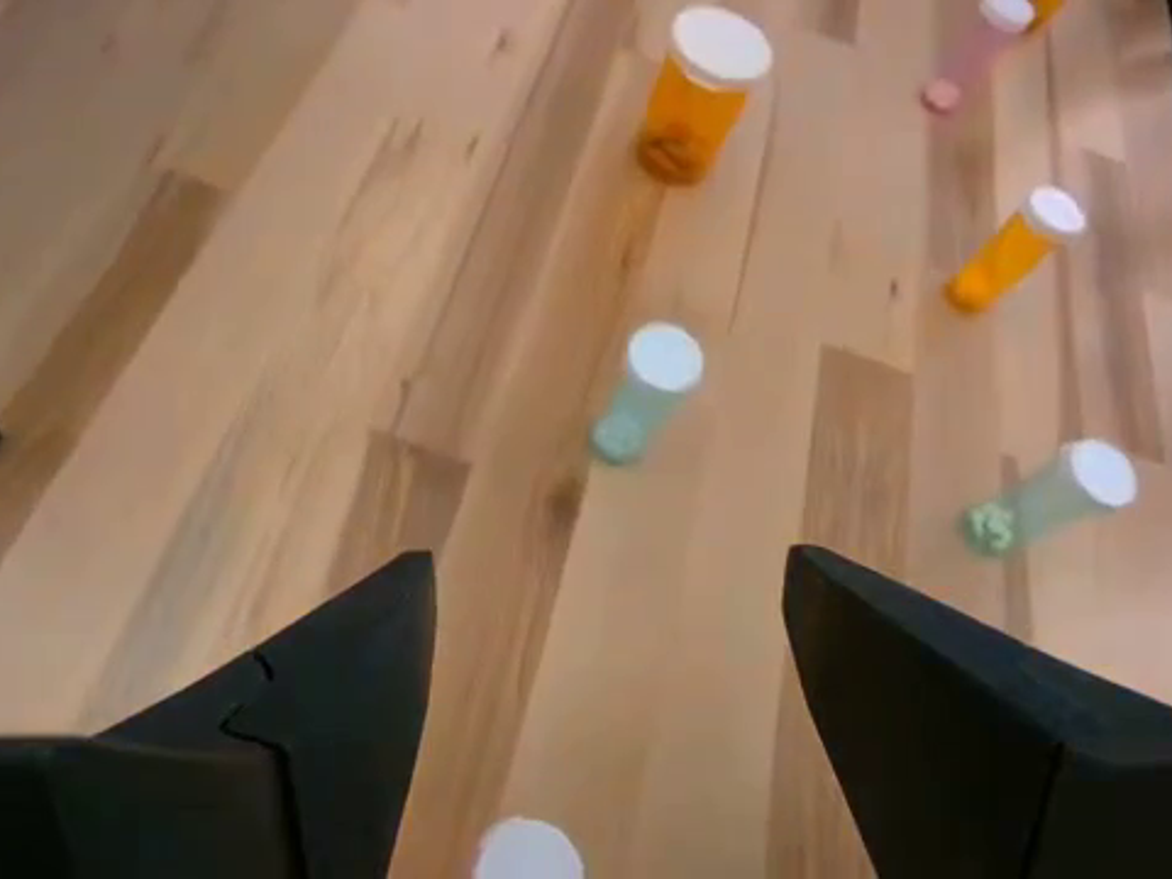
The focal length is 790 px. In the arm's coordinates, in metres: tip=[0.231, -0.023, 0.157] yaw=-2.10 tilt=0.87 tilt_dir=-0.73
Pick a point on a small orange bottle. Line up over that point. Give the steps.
Small orange bottle: at (721, 52)
Where the gripper would land: (451, 749)
Error right in the image ≈ 0.090 m
Error up in the image ≈ 0.272 m
Image right, in the arm's axes = (cos(yaw), sin(yaw)) = (cos(-2.10), sin(-2.10)) = (-0.505, -0.863)
Image up, in the arm's axes = (-sin(yaw), cos(yaw)) = (0.863, -0.505)
Move = error right × image right + error up × image up = 0.090 × (-0.505, -0.863) + 0.272 × (0.863, -0.505) = (0.189, -0.215) m
Target = tip + move = (0.231, -0.023) + (0.189, -0.215) = (0.420, -0.238) m
Distance to move = √(0.189² + (-0.215)²) = 0.286 m
Lined up to begin with (within 0.02 m)? 0.286 ≥ 0.02, so no
